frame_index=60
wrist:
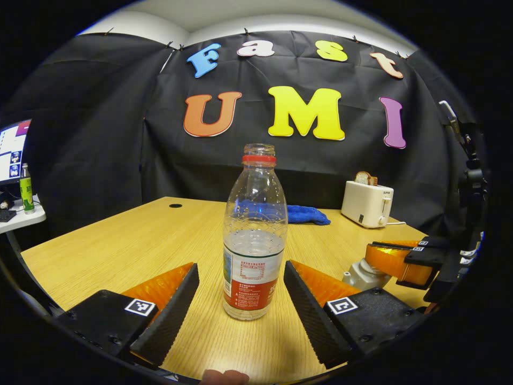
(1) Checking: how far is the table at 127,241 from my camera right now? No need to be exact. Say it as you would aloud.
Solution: twenty-nine centimetres
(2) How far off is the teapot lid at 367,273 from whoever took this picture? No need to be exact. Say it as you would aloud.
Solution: thirteen centimetres
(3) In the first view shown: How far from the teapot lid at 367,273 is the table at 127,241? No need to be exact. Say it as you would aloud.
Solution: forty-four centimetres
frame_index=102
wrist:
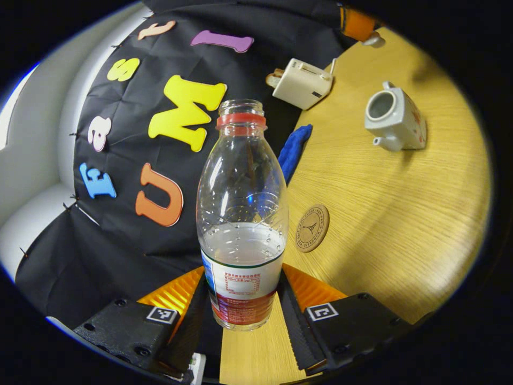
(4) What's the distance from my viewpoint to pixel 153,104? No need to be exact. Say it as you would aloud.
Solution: fifty-four centimetres
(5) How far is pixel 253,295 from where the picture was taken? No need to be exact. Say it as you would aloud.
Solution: nine centimetres
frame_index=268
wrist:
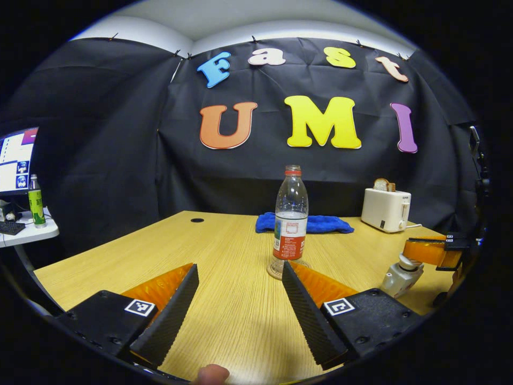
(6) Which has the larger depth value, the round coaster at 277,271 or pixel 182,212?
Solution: pixel 182,212
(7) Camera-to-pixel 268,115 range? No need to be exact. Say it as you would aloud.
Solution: sixty-seven centimetres
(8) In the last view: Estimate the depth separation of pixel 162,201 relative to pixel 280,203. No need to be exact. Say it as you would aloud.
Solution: forty-five centimetres
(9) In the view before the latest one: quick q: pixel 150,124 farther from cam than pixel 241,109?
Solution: yes
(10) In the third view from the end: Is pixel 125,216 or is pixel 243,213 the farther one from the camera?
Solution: pixel 125,216
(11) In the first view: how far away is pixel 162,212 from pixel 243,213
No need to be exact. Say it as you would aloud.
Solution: fifty-one centimetres
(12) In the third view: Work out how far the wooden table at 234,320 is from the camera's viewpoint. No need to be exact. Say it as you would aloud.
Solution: fifteen centimetres
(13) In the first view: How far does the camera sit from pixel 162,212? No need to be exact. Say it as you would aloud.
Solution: fifty-three centimetres
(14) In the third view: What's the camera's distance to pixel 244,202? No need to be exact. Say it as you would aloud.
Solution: seventy-one centimetres
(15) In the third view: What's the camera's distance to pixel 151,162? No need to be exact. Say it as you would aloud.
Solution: seventy centimetres
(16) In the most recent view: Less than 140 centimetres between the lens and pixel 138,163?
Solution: yes
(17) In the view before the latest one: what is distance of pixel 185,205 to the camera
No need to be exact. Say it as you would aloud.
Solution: sixty-five centimetres
